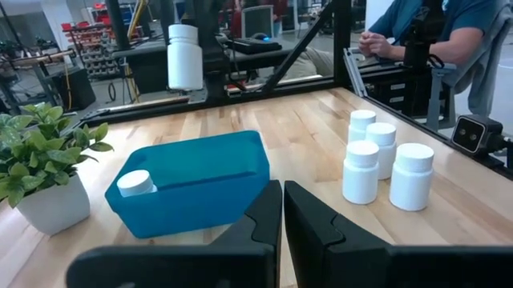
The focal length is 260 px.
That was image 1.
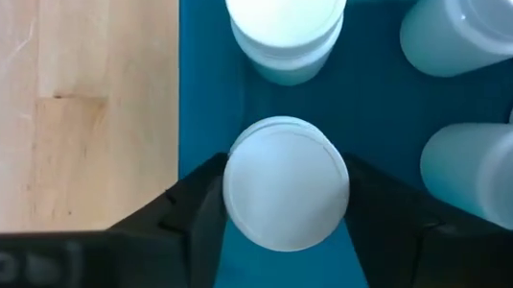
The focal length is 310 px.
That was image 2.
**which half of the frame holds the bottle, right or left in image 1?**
Right.

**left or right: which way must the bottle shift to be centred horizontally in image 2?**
Left.

